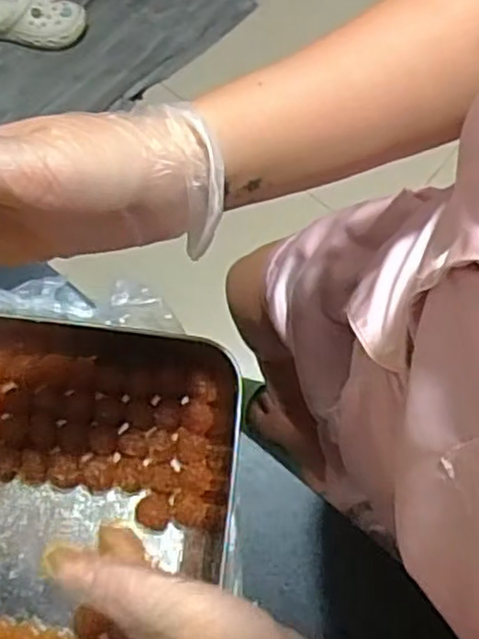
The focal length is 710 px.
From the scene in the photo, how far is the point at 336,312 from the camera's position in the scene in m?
0.597

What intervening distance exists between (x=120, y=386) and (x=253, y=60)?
4.095 feet

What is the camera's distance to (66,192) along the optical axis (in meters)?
0.254

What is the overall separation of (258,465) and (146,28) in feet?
4.355

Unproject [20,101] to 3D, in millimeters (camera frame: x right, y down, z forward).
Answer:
(-475, -477, 1500)

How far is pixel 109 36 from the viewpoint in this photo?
1532mm

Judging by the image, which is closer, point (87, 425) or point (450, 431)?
point (450, 431)

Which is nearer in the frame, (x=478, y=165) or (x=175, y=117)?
(x=478, y=165)

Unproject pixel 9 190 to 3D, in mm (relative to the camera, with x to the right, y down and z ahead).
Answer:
(-81, -46, 247)

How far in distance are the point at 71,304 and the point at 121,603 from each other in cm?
21.9

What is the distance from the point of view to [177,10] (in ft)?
5.088

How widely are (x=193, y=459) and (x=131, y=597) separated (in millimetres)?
143

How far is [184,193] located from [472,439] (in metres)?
0.142

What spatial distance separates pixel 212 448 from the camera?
469 mm

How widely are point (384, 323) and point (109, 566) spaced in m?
0.182

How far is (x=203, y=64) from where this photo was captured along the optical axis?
1511 mm

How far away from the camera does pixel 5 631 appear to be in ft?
1.435

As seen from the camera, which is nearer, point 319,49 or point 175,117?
point 175,117

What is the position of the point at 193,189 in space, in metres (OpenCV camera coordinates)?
(-0.019, -0.054, 0.284)

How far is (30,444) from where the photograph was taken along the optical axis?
46.3 cm

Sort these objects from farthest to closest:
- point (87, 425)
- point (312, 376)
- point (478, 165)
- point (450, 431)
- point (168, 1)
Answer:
point (168, 1), point (312, 376), point (87, 425), point (450, 431), point (478, 165)

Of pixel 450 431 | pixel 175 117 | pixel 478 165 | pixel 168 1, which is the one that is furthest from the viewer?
pixel 168 1

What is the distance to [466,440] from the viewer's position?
0.807 feet
